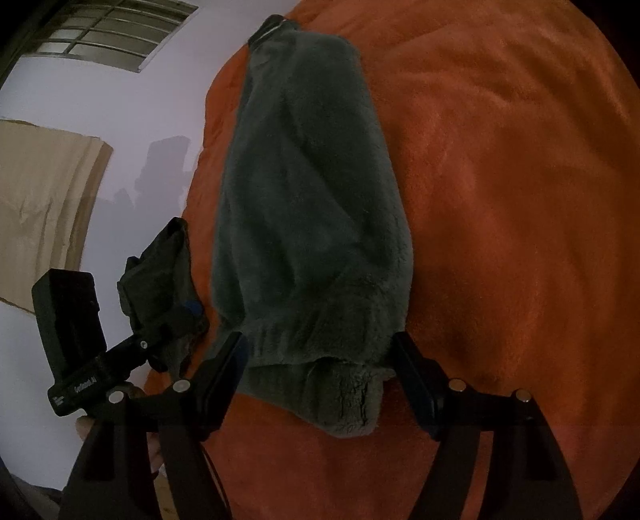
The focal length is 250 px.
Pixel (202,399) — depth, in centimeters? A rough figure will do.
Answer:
8 cm
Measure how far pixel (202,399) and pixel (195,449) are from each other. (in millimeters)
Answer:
26 mm
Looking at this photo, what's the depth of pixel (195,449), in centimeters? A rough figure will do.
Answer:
6 cm
